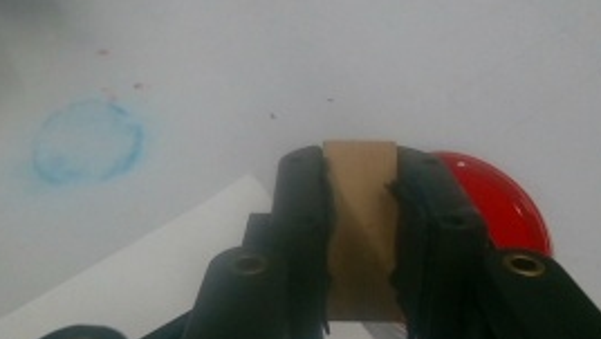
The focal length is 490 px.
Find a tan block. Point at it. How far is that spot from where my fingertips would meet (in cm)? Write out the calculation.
Where the fingertips would meet: at (356, 203), depth ≈ 11.2 cm
Tan block: at (359, 227), depth ≈ 9.6 cm
Ahead = object depth - fingertip depth = 9.6 - 11.2 = -1.6 cm
Right of the fingertips ≈ -0.1 cm
Down from the fingertips ≈ 0.4 cm
Straight-line distance = √(ahead² + right² + down²) = √((-1.6)² + (-0.1)² + 0.4²) = 1.7 cm
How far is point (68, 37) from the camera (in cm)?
24.8
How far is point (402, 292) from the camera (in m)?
0.089
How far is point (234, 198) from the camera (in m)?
0.208
